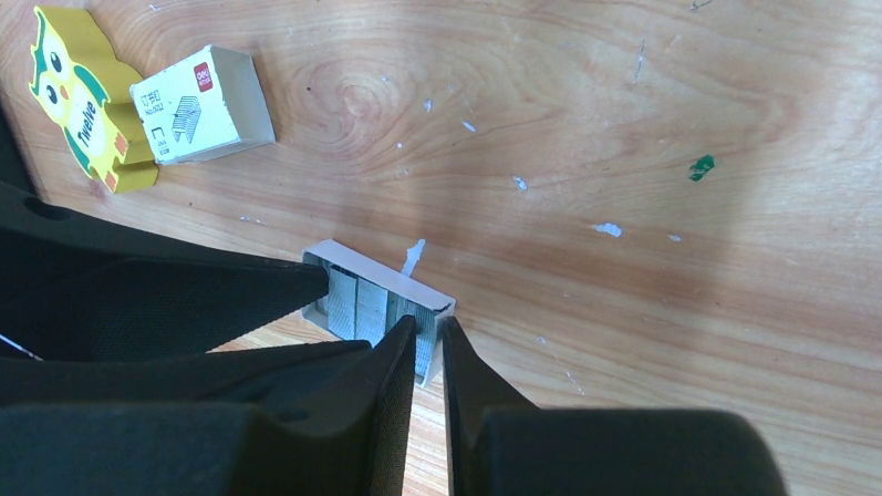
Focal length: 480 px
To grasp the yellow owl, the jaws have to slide left.
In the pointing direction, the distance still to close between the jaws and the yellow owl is 10.2cm.
